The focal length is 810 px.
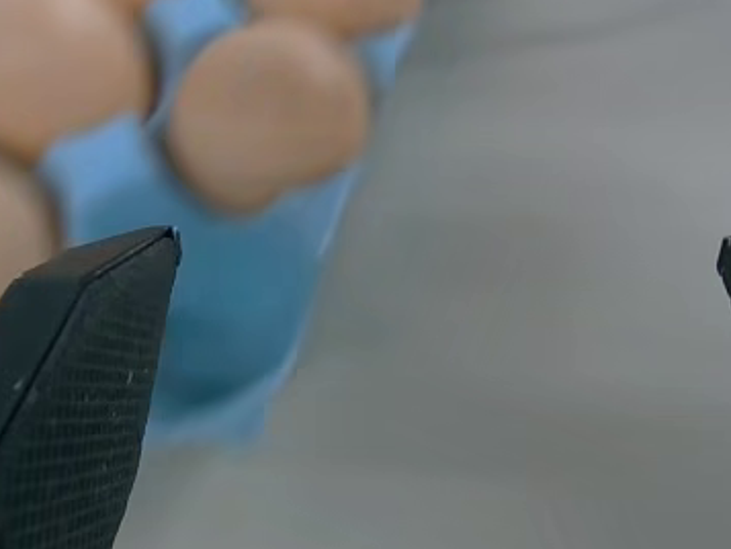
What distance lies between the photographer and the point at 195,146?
15.0 centimetres

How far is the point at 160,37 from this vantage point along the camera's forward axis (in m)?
0.173

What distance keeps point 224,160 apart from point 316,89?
0.022 meters

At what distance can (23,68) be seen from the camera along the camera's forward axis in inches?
6.00

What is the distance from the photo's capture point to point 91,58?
0.156 meters

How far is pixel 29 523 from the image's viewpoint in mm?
64

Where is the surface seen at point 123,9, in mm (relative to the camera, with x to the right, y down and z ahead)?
(-54, -59, 178)

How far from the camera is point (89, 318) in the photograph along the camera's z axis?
0.242 feet

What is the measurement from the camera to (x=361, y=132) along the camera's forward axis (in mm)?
155

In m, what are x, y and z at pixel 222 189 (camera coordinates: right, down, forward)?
(-0.027, -0.016, 0.151)

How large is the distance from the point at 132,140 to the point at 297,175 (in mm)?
33

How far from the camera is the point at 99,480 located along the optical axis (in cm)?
7.8

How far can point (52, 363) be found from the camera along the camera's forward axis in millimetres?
67

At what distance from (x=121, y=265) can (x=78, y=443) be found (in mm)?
19

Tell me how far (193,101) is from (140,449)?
7.9 centimetres

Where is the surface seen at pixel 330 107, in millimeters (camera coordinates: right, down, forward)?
(-6, -31, 149)

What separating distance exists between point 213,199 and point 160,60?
4.1cm

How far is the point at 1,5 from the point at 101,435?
11.1 cm
